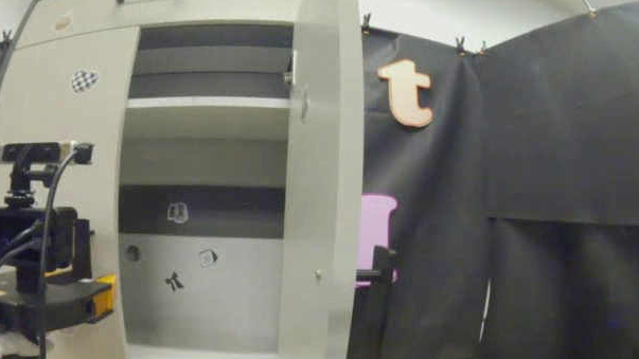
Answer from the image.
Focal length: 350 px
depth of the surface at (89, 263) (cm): 35
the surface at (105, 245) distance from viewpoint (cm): 39
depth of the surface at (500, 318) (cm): 100
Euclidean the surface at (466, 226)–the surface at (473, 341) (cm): 50
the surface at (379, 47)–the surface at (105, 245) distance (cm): 115
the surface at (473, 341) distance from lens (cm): 106
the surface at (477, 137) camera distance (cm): 116
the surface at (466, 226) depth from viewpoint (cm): 111
